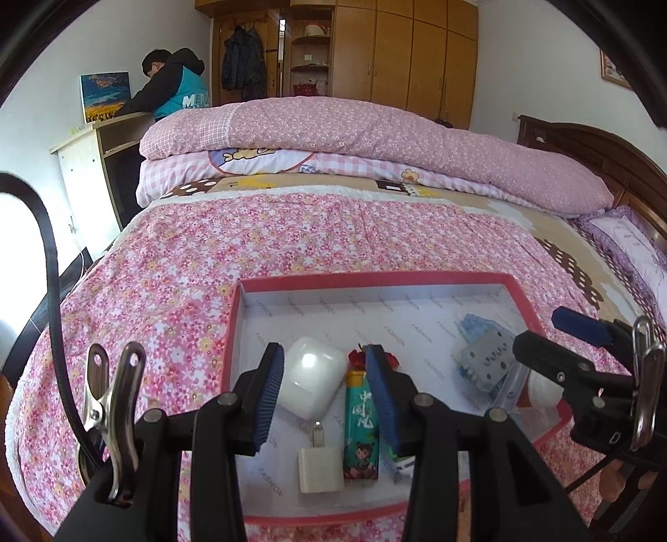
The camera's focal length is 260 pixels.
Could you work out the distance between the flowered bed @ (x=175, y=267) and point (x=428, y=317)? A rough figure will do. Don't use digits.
Twenty-eight centimetres
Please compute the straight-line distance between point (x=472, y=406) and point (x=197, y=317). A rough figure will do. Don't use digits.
Twenty-four centimetres
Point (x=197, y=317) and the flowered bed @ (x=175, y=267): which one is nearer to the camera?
Point (x=197, y=317)
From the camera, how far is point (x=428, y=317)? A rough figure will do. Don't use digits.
Twenty-two centimetres
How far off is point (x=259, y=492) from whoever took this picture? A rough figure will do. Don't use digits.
Twelve centimetres
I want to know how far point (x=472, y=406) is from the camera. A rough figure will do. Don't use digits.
Sixteen centimetres
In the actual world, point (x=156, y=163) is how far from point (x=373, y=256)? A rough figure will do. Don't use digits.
Sixty-seven centimetres
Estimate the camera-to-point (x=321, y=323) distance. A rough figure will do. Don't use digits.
Twenty-one centimetres
